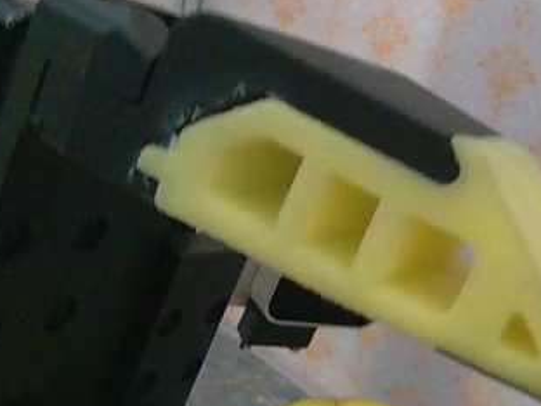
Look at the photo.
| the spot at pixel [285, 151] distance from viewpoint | 9.1cm |
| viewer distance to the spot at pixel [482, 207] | 7.9cm |
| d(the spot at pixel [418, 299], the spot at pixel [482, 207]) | 1.5cm |
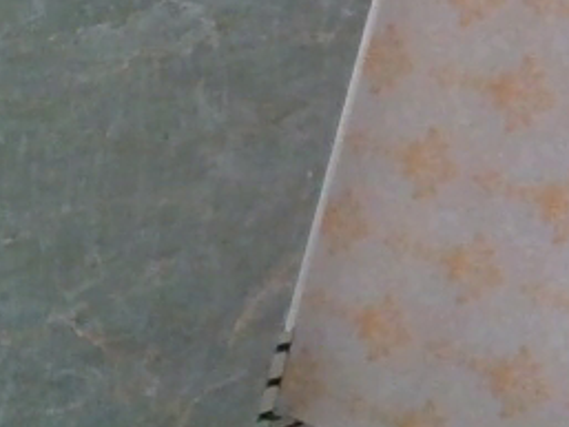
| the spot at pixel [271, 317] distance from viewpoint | 65.1cm |
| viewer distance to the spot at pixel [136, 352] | 54.1cm |
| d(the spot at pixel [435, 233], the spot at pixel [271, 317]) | 15.1cm |
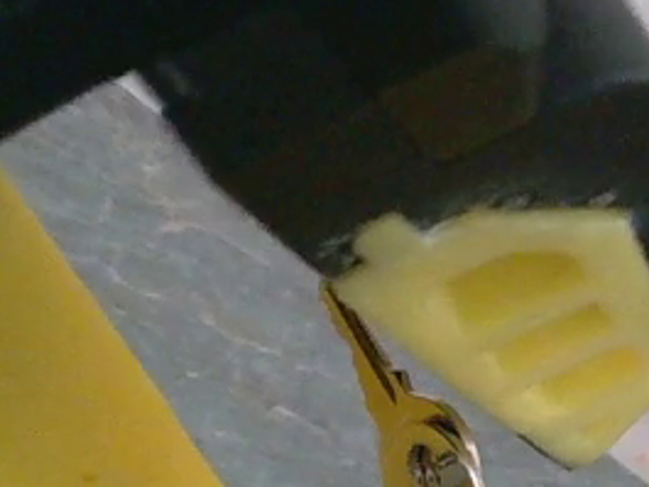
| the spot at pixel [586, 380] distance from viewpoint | 8.8cm |
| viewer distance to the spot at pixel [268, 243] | 64.5cm |
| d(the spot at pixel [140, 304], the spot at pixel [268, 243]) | 11.5cm |
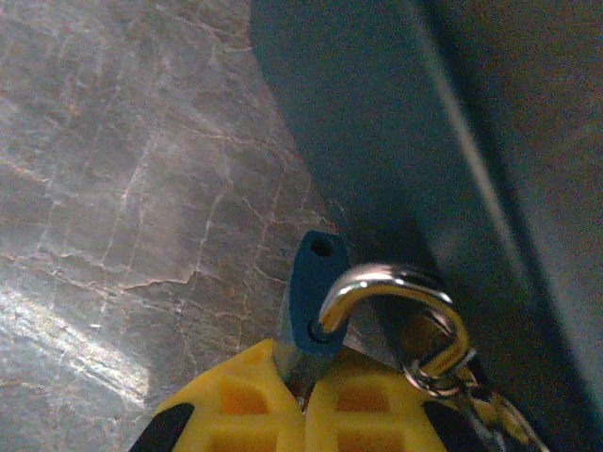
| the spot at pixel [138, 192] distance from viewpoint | 9.3cm |
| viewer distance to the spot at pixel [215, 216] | 9.6cm |
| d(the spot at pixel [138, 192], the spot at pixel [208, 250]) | 2.3cm |
